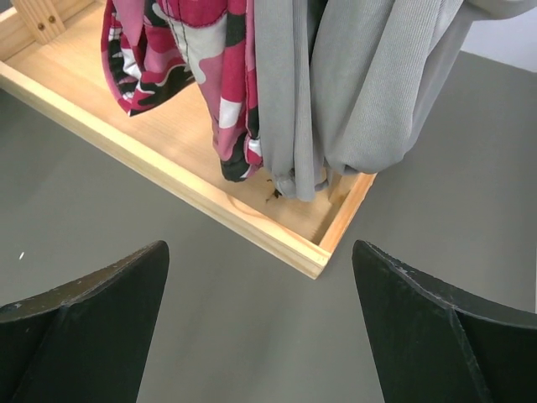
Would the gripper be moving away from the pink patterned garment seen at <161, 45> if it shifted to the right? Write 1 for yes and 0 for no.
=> 1
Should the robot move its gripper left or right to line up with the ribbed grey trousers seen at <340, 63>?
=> right
